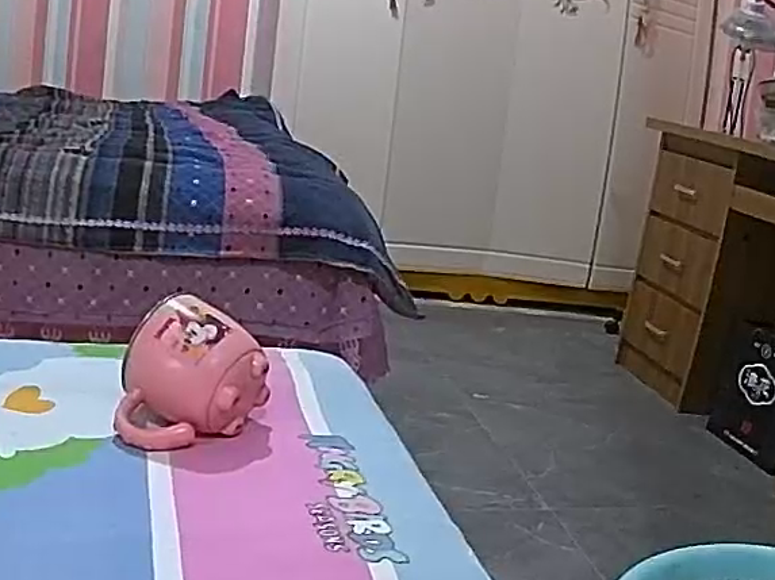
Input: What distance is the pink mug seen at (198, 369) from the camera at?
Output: Around 0.497 metres
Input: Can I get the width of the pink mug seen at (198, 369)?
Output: Around 0.089 metres
